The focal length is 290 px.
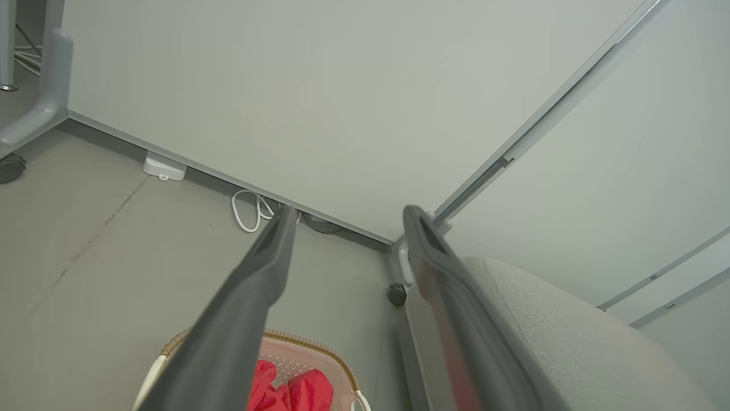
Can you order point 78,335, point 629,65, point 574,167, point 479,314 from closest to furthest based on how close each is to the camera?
point 479,314 → point 78,335 → point 629,65 → point 574,167

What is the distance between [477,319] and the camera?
63 mm

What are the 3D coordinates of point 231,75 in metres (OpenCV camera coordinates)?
(-0.276, -0.271, 0.582)

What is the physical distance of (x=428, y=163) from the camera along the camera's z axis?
2.578 ft

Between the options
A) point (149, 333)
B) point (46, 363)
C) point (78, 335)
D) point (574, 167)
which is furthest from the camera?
point (574, 167)

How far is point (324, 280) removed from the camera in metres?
0.787

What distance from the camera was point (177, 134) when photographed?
0.648 m

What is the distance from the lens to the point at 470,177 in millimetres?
837

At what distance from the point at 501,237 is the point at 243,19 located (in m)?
0.978

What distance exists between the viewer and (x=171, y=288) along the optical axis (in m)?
0.546

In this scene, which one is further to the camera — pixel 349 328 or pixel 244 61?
pixel 349 328

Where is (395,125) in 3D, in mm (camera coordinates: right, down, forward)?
(74, -195, 701)

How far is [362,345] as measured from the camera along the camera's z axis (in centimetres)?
71.4

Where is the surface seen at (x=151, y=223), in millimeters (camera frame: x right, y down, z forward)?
(-461, 40, 609)

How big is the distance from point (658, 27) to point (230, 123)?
0.998 m

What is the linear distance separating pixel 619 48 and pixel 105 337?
45.90 inches

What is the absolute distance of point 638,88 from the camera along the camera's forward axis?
701 mm

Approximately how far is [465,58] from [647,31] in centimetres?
42.7

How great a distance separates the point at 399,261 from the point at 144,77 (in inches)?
31.73

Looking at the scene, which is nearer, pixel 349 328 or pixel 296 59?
pixel 296 59

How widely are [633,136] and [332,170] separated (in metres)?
0.852

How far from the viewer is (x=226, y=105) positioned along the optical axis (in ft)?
2.033

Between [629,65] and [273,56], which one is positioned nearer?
[273,56]
